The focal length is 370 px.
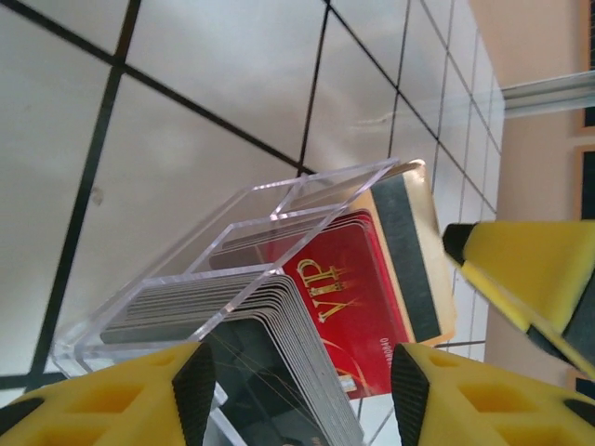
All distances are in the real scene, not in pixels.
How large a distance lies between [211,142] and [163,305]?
0.231ft

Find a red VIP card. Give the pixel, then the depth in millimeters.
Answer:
(358, 306), 128 millimeters

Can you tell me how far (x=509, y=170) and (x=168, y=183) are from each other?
2.196ft

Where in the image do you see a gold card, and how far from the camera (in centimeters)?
(409,251), 14.2 centimeters

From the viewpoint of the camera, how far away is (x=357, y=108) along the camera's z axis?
0.240m

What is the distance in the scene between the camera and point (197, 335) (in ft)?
0.301

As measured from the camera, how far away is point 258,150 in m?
0.171

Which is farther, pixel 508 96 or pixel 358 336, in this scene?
pixel 508 96

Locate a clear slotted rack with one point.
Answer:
[232,270]

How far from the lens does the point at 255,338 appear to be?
0.097m

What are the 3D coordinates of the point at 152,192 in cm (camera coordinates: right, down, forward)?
(-5.1, -1.2, 13.1)

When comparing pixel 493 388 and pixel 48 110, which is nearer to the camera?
pixel 493 388

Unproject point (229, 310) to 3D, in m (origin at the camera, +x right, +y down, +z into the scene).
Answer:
(-0.017, 0.022, 0.096)

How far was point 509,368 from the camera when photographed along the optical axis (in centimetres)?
56.9

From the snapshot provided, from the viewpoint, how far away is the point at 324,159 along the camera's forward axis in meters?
0.213

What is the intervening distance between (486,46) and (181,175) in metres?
0.533

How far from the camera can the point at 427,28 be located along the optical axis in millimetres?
332

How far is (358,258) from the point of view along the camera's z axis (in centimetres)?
12.3

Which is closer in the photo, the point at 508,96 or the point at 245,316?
the point at 245,316

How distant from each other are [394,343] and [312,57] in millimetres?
154
